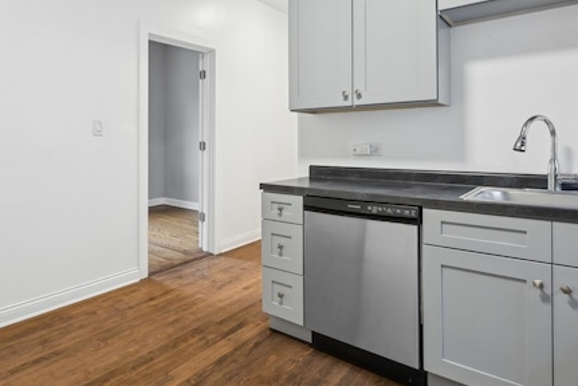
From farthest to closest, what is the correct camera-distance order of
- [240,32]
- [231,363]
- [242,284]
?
[240,32] > [242,284] > [231,363]

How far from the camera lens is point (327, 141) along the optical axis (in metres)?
2.80

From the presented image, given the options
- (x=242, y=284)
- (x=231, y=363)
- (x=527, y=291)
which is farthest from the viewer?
(x=242, y=284)

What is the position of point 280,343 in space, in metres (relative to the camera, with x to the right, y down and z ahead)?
(-0.06, 0.87, 2.37)

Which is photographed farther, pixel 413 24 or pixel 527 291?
pixel 413 24

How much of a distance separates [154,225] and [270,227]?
323cm

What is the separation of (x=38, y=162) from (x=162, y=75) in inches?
178

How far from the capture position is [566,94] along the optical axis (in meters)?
2.09

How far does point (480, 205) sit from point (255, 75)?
10.2 ft

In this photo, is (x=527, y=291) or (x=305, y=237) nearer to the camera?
(x=527, y=291)

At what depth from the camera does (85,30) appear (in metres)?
2.58

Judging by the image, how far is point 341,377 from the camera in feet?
6.82

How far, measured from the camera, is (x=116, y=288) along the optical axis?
299cm

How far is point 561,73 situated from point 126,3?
9.47 ft

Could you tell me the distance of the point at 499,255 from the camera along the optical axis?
1727mm

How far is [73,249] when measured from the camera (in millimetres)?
2682

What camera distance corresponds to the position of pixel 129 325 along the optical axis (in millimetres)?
2455

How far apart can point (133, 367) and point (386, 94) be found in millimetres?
2019

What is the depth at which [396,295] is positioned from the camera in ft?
6.49

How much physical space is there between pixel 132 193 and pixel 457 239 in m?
2.37

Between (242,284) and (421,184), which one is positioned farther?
(242,284)

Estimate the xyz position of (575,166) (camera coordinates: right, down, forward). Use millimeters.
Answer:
(1362, -141, 2092)

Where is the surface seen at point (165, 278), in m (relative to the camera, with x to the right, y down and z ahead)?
(-1.07, 0.72, 3.29)
